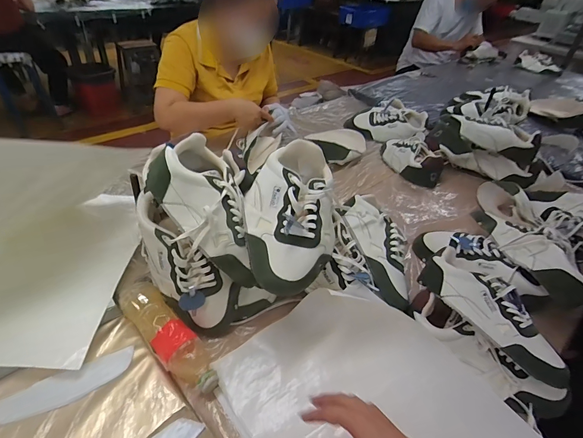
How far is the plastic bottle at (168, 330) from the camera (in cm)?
53.7
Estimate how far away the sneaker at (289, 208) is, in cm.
54.6
